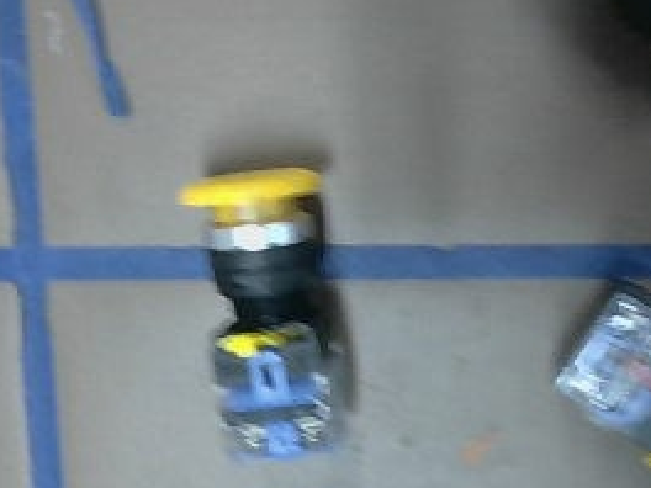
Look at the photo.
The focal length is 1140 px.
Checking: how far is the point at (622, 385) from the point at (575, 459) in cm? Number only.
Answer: 2.6
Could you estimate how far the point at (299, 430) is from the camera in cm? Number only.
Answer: 31.0
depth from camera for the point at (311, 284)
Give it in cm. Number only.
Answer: 31.3
